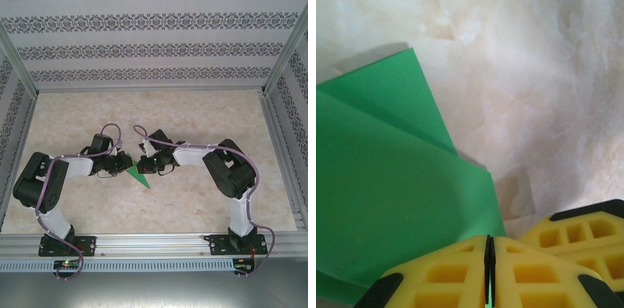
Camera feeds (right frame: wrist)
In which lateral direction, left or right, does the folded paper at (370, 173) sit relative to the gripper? left
